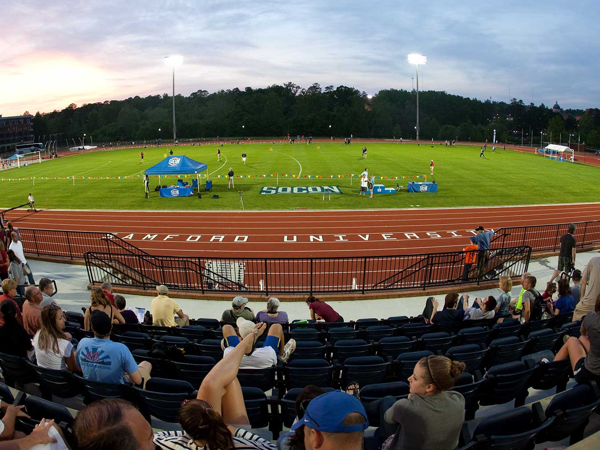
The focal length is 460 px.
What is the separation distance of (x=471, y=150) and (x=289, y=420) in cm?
7967

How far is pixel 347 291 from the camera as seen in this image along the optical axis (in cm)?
1335

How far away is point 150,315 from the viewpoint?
10201 mm

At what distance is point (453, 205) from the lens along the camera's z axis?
31459 mm

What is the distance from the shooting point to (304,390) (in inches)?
129

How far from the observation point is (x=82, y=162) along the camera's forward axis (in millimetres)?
68960

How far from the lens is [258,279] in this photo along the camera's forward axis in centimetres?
1740

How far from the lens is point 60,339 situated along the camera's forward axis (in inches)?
228

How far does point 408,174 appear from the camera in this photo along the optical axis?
45.8 meters

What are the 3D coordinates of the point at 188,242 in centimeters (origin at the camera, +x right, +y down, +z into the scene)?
(-559, 86, 2298)

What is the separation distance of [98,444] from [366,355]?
17.2ft

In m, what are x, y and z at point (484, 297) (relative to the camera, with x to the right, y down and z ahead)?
(5.11, 2.02, 12.99)

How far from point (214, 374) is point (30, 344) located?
4552 millimetres

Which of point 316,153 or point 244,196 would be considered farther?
point 316,153

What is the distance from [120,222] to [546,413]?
26.5 meters

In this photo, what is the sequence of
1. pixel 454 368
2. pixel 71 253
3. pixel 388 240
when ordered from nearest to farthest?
pixel 454 368, pixel 71 253, pixel 388 240

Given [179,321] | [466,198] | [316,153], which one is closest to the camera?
[179,321]

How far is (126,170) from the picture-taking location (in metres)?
54.0

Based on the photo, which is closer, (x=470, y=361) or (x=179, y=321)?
(x=470, y=361)

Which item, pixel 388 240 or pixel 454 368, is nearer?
pixel 454 368

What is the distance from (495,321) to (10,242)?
14517mm

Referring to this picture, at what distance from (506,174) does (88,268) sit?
43.5 meters

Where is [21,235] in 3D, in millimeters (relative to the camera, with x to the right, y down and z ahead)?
(-13770, 513, 22313)
